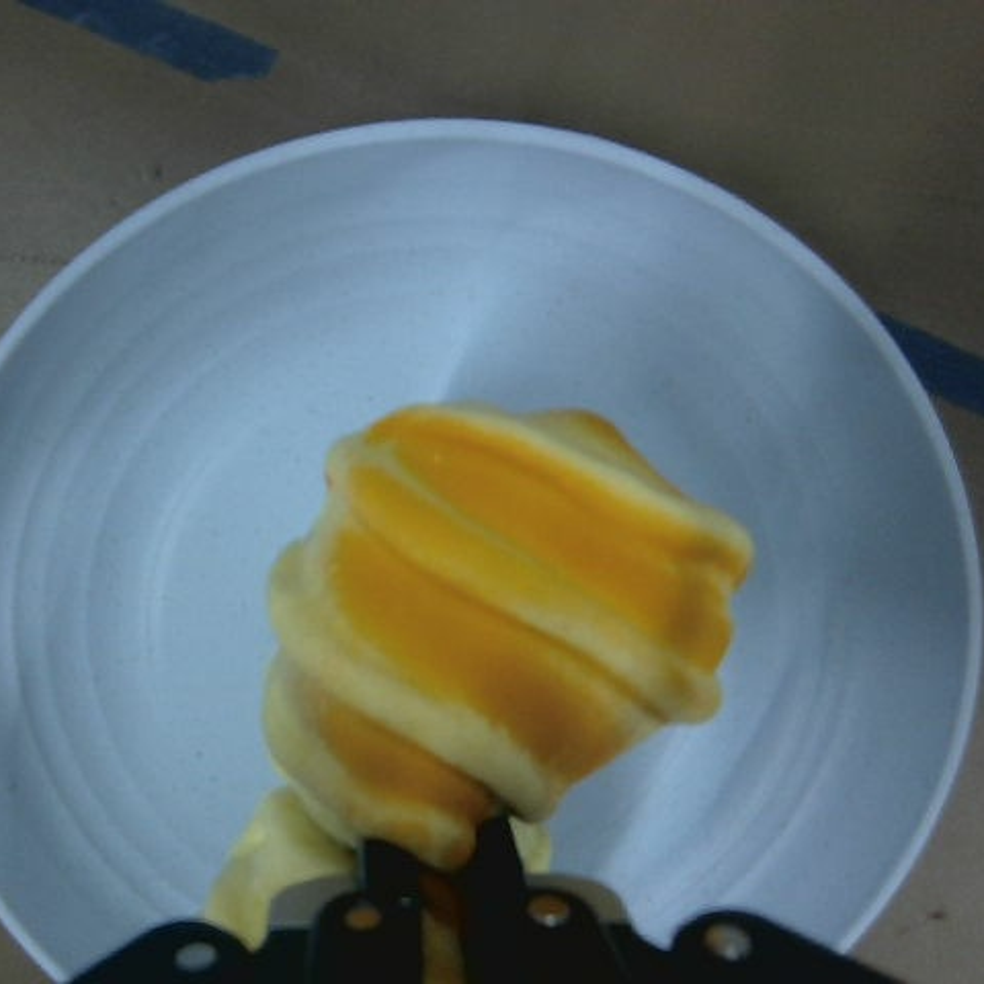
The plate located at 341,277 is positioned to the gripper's left.
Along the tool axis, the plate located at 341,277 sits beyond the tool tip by 0.03 m.
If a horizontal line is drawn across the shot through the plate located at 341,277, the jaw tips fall below it.
